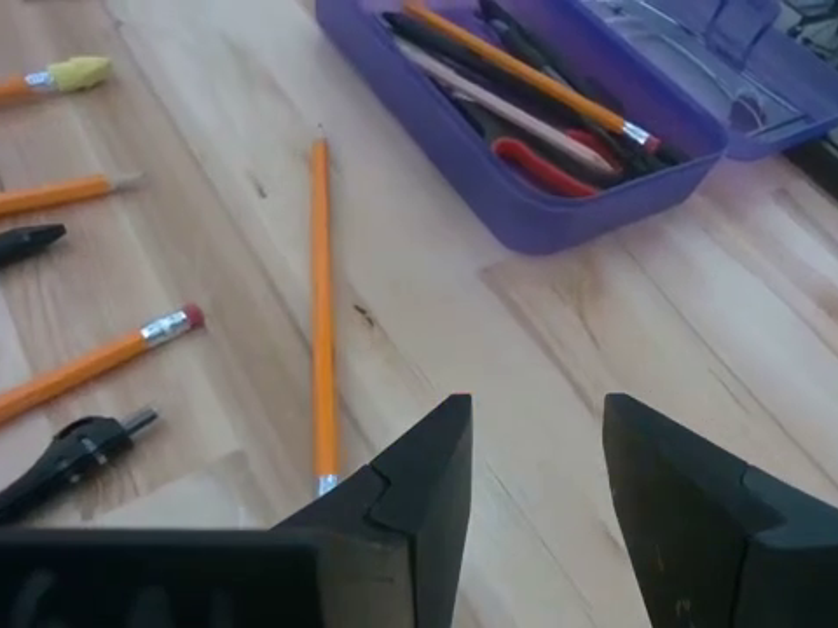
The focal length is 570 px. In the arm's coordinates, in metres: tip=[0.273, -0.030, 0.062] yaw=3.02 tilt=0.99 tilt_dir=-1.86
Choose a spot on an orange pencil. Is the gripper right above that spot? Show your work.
Orange pencil: at (526, 74)
Where the gripper would land: (453, 529)
Error right in the image ≈ 0.029 m
Error up in the image ≈ 0.235 m
Image right, in the arm's axes = (cos(yaw), sin(yaw)) = (cos(3.02), sin(3.02)) = (-0.993, 0.121)
Image up, in the arm's axes = (-sin(yaw), cos(yaw)) = (-0.121, -0.993)
Move = error right × image right + error up × image up = 0.029 × (-0.993, 0.121) + 0.235 × (-0.121, -0.993) = (-0.057, -0.230) m
Target = tip + move = (0.273, -0.030) + (-0.057, -0.230) = (0.216, -0.260) m
Length of the move = √((-0.057)² + (-0.230)²) = 0.237 m
Lined up (within 0.02 m)? 0.237 ≥ 0.02, so no
